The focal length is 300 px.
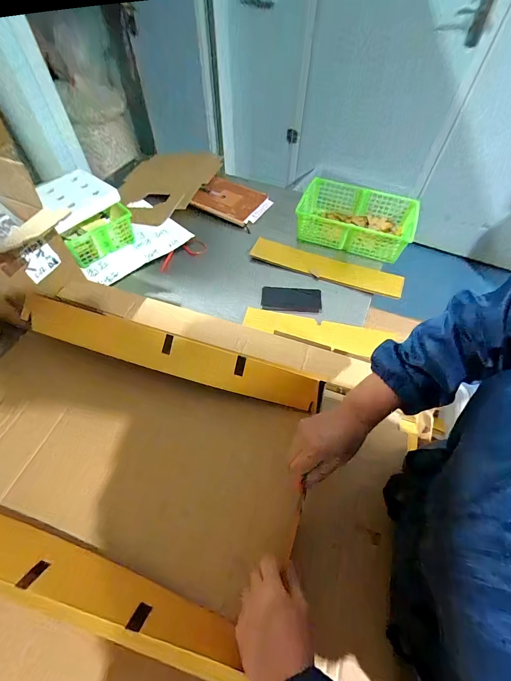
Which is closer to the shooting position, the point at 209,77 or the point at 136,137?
the point at 209,77

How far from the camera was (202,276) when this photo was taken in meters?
0.876

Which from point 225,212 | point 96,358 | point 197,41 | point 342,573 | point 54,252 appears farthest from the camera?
point 197,41

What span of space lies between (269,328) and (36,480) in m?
0.532

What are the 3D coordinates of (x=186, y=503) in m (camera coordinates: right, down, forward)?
(-0.126, 0.298, 0.551)

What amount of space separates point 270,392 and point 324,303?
1.182 ft

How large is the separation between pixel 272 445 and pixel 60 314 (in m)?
0.495

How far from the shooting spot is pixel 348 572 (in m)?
0.474

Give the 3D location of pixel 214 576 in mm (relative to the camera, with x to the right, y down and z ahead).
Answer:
(-67, 388, 494)

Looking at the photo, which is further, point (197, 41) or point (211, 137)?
point (211, 137)

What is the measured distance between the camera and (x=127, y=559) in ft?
1.560

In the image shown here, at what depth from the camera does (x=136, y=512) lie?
519 mm

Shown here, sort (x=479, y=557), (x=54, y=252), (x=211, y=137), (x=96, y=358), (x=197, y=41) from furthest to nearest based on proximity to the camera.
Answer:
(x=211, y=137)
(x=197, y=41)
(x=54, y=252)
(x=96, y=358)
(x=479, y=557)

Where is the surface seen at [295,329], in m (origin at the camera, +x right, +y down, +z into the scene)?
(0.099, -0.026, 0.740)

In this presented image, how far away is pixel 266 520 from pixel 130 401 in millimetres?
337

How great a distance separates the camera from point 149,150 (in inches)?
94.29

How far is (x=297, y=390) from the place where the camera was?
603 mm

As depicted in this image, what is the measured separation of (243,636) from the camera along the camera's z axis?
0.330 m

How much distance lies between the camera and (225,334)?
2.144ft

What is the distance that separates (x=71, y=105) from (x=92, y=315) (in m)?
1.917

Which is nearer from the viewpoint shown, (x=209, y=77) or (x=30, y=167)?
(x=30, y=167)

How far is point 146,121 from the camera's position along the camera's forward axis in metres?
2.073

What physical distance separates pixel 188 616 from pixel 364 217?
1.044 m
